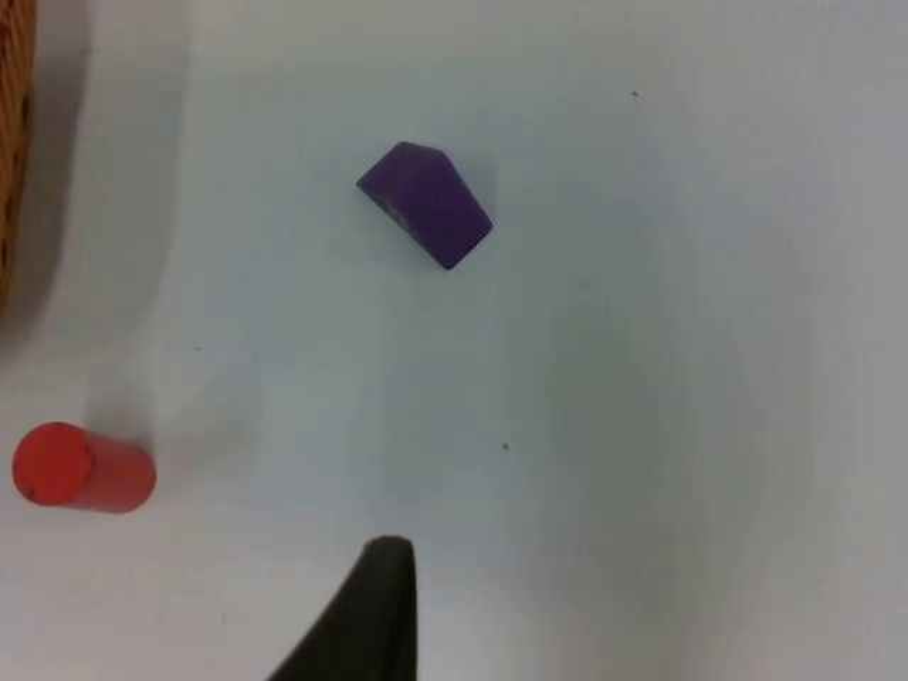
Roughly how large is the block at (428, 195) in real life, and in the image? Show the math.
Real span ~ 5.7 cm
Endpoints: (386, 155), (478, 243)
Span in pixels = sqrt((478 - 386)**2 + (243 - 155)**2) = 127 px
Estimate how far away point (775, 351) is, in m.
0.36
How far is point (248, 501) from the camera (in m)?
0.36
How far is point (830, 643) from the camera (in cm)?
33.6
